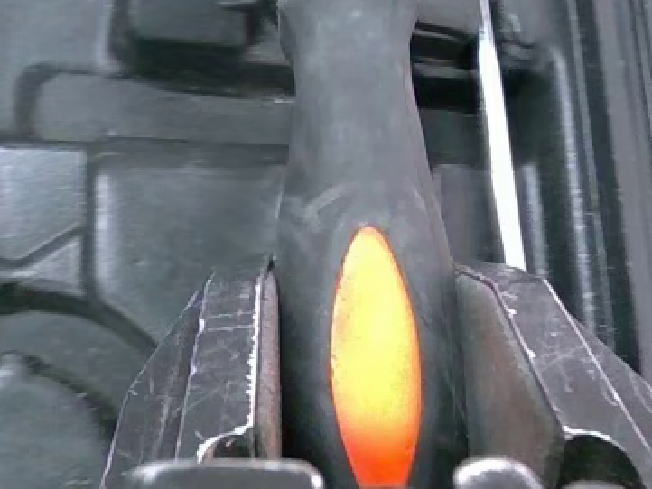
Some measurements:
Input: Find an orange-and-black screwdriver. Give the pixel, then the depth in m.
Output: (x=362, y=242), 0.09 metres
